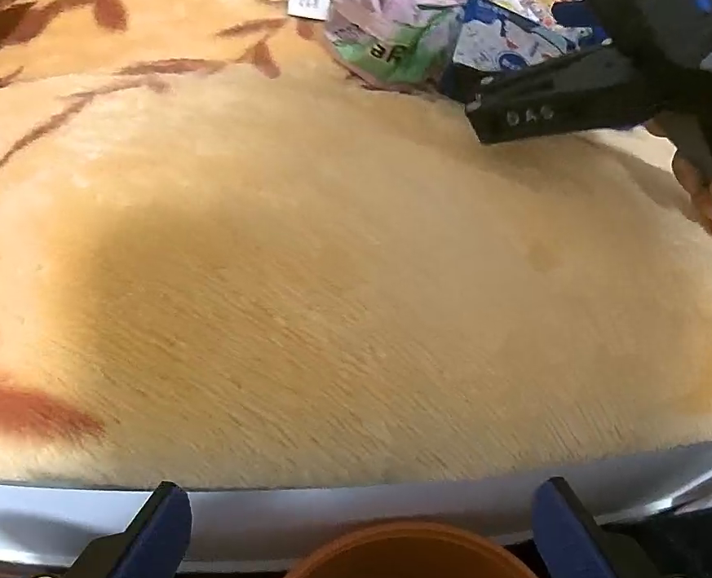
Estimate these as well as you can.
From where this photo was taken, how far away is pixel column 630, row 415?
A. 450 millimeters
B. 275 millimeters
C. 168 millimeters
C.
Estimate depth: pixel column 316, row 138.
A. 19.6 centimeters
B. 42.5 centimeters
A.
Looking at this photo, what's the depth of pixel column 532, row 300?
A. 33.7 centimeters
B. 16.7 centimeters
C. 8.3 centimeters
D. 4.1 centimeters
B.
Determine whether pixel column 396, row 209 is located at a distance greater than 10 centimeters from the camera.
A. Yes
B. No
A.
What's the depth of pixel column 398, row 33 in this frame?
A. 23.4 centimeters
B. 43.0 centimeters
A.
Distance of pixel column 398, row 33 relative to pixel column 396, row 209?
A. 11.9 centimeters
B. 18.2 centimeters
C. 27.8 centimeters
A.
